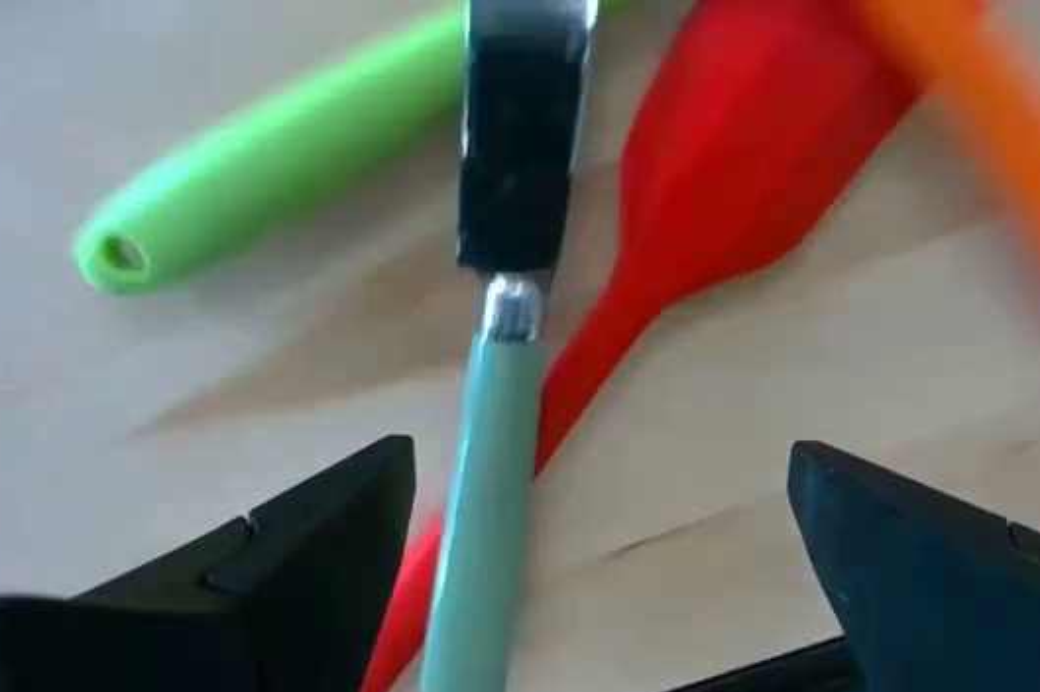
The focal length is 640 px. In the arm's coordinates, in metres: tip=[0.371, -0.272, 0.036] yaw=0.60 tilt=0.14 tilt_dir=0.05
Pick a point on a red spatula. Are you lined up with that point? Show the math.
Red spatula: pixel (732, 179)
Where the gripper would land: (578, 413)
Error right in the image ≈ 0.025 m
Error up in the image ≈ 0.046 m
Image right, in the arm's axes = (cos(yaw), sin(yaw)) = (cos(0.60), sin(0.60)) = (0.825, 0.565)
Image up, in the arm's axes = (-sin(yaw), cos(yaw)) = (-0.565, 0.825)
Move = error right × image right + error up × image up = 0.025 × (0.825, 0.565) + 0.046 × (-0.565, 0.825) = (-0.005, 0.052) m
Goal = tip + move = (0.371, -0.272) + (-0.005, 0.052) = (0.366, -0.220) m
Length of the move = √((-0.005)² + 0.052²) = 0.052 m
Lined up (within 0.02 m)? 0.052 ≥ 0.02, so no
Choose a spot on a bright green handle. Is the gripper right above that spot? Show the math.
Bright green handle: pixel (270, 187)
Where the gripper would land: (578, 413)
Error right in the image ≈ -0.052 m
Error up in the image ≈ 0.045 m
Image right, in the arm's axes = (cos(yaw), sin(yaw)) = (cos(0.60), sin(0.60)) = (0.825, 0.565)
Image up, in the arm's axes = (-sin(yaw), cos(yaw)) = (-0.565, 0.825)
Move = error right × image right + error up × image up = -0.052 × (0.825, 0.565) + 0.045 × (-0.565, 0.825) = (-0.068, 0.008) m
Goal = tip + move = (0.371, -0.272) + (-0.068, 0.008) = (0.303, -0.264) m
Length of the move = √((-0.068)² + 0.008²) = 0.068 m
Lined up (within 0.02 m)? 0.068 ≥ 0.02, so no
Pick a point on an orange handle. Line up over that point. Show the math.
Orange handle: pixel (1027, 146)
Where the gripper would land: (578, 413)
Error right in the image ≈ 0.072 m
Error up in the image ≈ 0.051 m
Image right, in the arm's axes = (cos(yaw), sin(yaw)) = (cos(0.60), sin(0.60)) = (0.825, 0.565)
Image up, in the arm's axes = (-sin(yaw), cos(yaw)) = (-0.565, 0.825)
Move = error right × image right + error up × image up = 0.072 × (0.825, 0.565) + 0.051 × (-0.565, 0.825) = (0.031, 0.083) m
Goal = tip + move = (0.371, -0.272) + (0.031, 0.083) = (0.402, -0.189) m
Length of the move = √(0.031² + 0.083²) = 0.089 m
Lined up before moving (within 0.02 m)? 0.089 ≥ 0.02, so no
